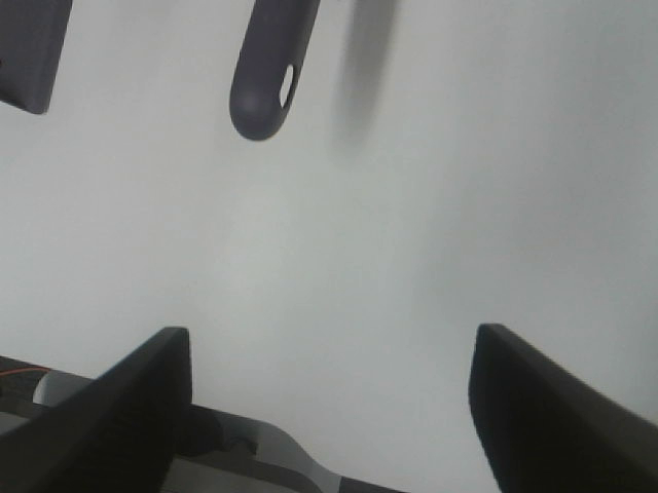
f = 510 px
Tell me the distance from the viewpoint to the handle. Answer: The depth is 24.0 centimeters.
For alignment with the handle, what lateral step should the arm take? Answer: Roughly 2.1 centimeters to the left.
